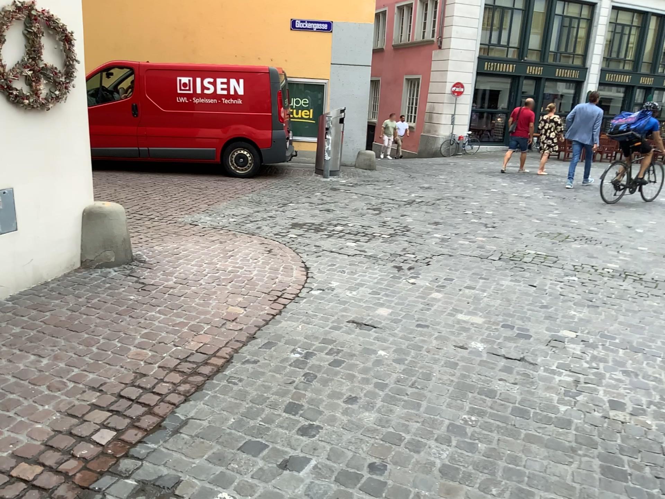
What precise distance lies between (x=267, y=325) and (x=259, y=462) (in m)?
1.44

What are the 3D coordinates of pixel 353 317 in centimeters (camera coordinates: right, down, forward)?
(18, 46, 380)

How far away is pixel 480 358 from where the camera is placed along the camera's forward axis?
3.20m

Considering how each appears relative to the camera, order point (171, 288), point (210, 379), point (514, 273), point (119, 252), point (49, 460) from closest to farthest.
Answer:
point (49, 460) → point (210, 379) → point (171, 288) → point (119, 252) → point (514, 273)

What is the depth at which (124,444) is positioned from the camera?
237 cm

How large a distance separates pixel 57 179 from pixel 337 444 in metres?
2.94

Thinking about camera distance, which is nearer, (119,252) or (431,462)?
(431,462)

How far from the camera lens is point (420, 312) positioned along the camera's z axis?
154 inches

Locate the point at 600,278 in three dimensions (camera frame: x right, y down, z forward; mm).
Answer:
(2368, 246, 4789)

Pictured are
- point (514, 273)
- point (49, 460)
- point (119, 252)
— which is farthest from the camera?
point (514, 273)

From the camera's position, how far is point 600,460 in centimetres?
233

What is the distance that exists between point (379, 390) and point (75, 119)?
9.98ft

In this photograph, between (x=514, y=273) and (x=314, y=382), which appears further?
(x=514, y=273)

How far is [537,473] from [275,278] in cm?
272

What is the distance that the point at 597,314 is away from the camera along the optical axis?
156 inches

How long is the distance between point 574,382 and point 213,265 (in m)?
2.93

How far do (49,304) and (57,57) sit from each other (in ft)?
5.67

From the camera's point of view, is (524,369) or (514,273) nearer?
(524,369)

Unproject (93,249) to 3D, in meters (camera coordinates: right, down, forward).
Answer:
(-1.85, 0.00, 4.37)

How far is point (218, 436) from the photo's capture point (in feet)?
8.01

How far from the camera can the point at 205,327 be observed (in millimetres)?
3543

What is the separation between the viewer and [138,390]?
278cm

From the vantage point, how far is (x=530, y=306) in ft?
13.3
